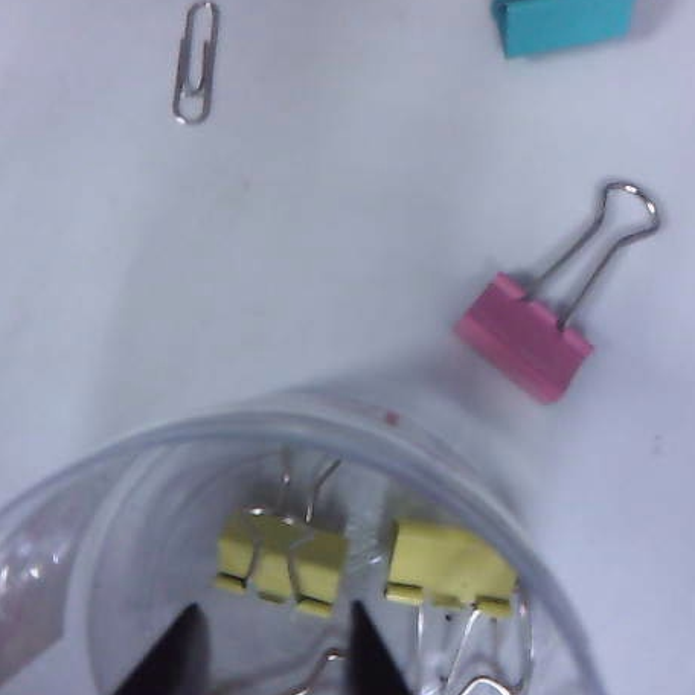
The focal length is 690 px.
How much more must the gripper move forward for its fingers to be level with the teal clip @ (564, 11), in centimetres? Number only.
9.3
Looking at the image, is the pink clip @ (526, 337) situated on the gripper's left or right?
right
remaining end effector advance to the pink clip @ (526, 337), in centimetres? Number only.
6.1
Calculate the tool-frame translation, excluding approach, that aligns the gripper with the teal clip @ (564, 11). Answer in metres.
right by 0.051 and up by 0.065
